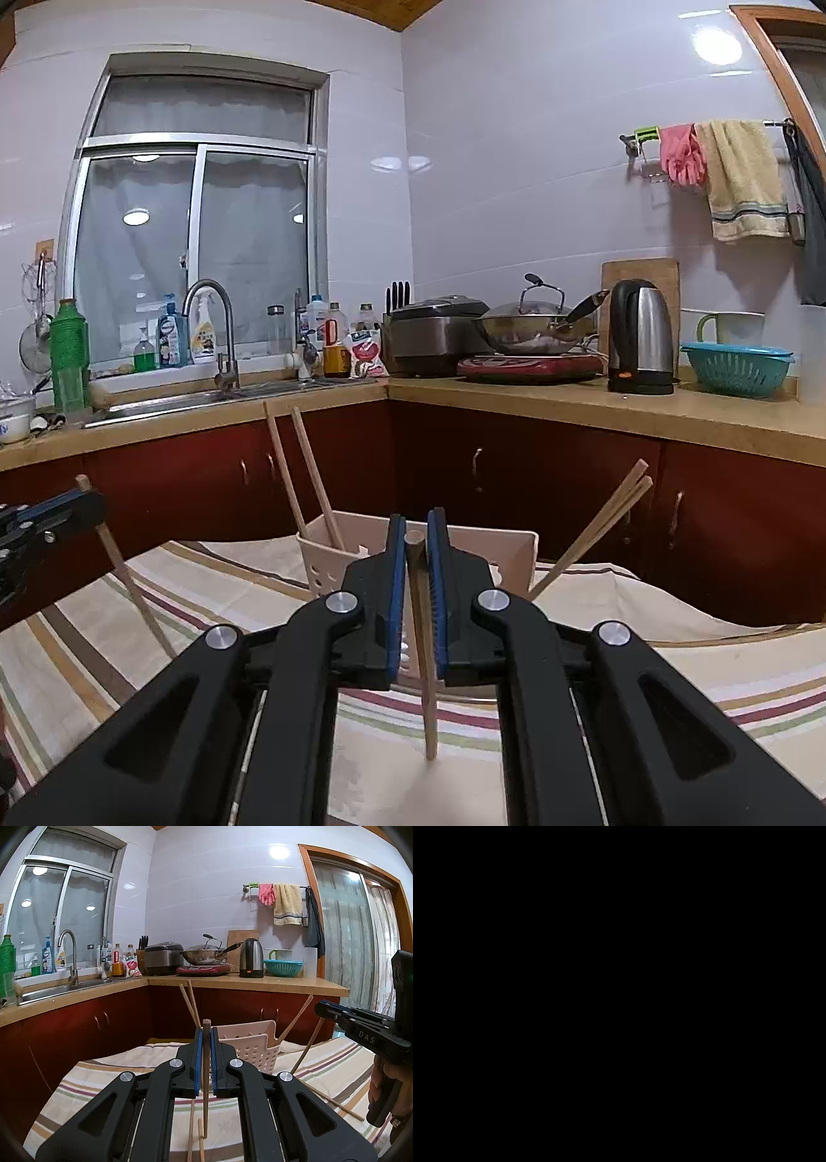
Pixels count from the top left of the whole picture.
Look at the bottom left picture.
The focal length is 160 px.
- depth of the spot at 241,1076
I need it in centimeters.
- 6.8 cm
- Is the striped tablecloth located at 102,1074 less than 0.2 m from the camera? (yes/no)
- no
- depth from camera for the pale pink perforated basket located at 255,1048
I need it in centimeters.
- 30.2 cm
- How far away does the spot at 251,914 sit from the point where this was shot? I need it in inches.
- 46.3 in
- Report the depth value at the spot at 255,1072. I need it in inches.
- 2.7 in
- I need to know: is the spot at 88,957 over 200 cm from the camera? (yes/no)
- no
